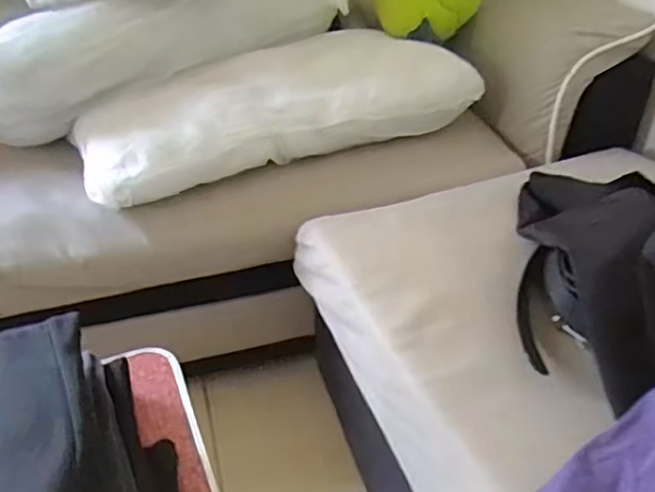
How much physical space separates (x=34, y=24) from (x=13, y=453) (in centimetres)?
67.5

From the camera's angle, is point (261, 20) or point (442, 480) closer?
point (442, 480)

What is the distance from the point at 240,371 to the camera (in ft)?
3.40

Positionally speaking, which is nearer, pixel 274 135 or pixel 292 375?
pixel 274 135

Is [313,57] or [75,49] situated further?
[313,57]

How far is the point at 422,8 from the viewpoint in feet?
3.46

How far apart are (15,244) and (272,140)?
38.4 centimetres

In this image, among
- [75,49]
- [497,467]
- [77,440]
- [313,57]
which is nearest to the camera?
[77,440]

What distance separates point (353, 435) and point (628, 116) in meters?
0.67

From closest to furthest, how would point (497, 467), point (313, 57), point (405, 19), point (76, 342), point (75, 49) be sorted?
point (76, 342) < point (497, 467) < point (75, 49) < point (313, 57) < point (405, 19)

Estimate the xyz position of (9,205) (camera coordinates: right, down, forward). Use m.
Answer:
(-0.448, -0.057, 0.868)

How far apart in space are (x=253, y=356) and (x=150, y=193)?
13.83 inches

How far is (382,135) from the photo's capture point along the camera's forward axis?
0.99 meters

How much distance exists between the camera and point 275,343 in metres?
1.07

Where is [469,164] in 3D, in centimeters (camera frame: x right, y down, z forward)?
(23.1, -13.4, 100.6)

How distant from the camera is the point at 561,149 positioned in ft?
3.26

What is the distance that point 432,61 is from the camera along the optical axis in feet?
3.15

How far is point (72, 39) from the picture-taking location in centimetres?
85.0

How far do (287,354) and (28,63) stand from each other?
592 millimetres

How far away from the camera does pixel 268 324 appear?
1.06 meters

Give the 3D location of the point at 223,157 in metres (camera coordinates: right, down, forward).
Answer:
(-0.149, -0.127, 0.885)

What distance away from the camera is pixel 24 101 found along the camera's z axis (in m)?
0.87

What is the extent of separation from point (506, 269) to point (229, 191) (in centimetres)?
42.5
